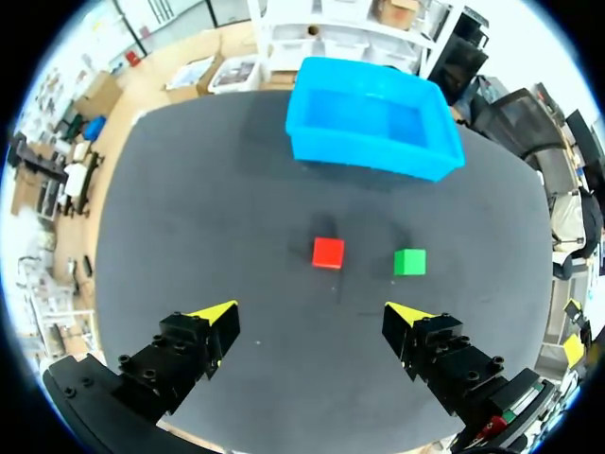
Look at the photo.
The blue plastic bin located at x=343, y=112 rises 71 mm from the work surface.
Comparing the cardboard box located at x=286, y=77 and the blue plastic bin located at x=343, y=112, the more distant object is the cardboard box.
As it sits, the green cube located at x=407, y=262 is 29 mm tall.
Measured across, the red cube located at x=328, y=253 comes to 31 mm.
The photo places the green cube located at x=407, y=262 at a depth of 211 mm.
